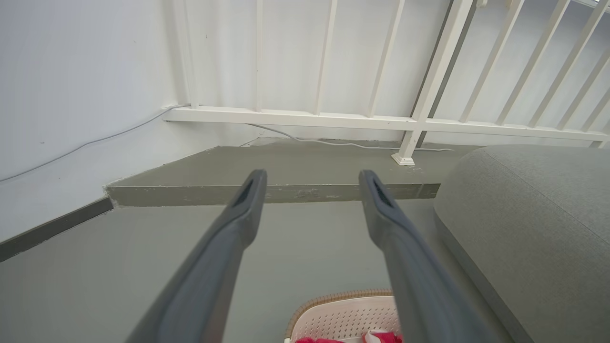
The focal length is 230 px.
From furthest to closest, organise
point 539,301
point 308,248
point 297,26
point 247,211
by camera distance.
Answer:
point 297,26 > point 308,248 > point 539,301 > point 247,211

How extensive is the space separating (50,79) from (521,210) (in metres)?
0.987

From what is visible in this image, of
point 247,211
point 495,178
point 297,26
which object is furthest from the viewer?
point 297,26

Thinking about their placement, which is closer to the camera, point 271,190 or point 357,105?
point 271,190

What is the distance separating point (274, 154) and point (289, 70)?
13.33 inches

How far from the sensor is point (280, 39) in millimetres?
847

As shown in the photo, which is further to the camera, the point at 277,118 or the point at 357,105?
the point at 357,105

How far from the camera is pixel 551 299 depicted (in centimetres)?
36.2

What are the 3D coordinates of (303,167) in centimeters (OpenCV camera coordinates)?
(0.0, 1.3, 82.6)

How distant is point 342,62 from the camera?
0.930 m

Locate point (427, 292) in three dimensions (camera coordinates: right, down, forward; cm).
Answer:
(3.3, 3.4, 6.1)

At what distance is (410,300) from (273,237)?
0.622 m

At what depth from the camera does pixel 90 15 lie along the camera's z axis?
18.09 inches

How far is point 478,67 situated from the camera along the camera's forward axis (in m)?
0.936

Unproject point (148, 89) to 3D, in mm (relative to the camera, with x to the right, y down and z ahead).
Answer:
(-418, -202, 619)

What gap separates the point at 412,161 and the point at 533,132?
542 millimetres

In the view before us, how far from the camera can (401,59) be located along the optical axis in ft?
3.090

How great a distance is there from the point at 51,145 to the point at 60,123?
0.056 meters

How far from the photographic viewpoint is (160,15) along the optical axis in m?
0.566

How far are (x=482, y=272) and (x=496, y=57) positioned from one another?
69.8 centimetres

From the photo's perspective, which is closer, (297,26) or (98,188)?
(98,188)

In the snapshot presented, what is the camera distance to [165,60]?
0.620m

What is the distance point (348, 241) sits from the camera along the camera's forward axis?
2.184 ft
